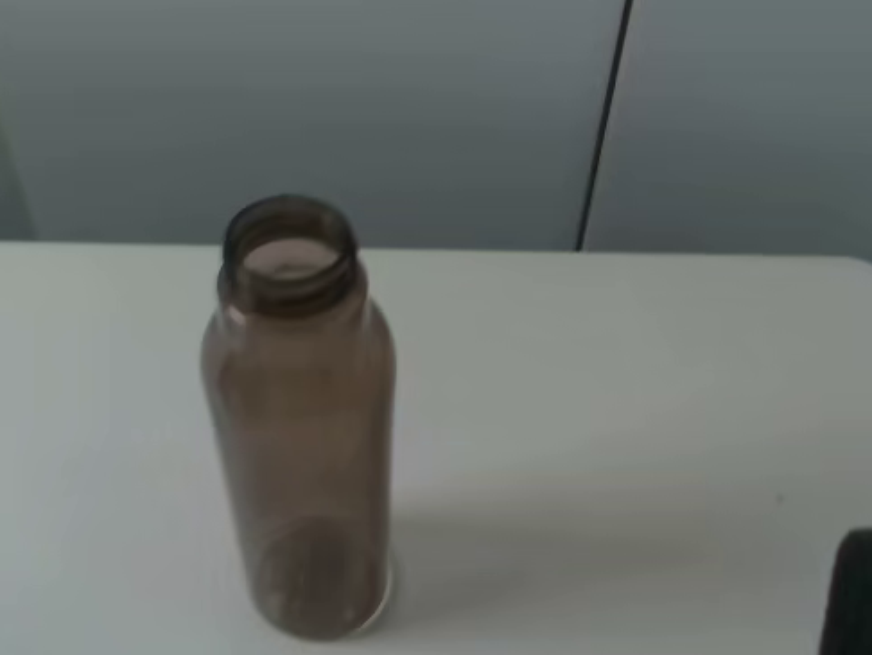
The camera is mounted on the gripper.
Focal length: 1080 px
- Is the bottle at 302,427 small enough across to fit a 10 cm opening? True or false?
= True.
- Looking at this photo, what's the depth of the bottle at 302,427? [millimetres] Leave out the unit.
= 339
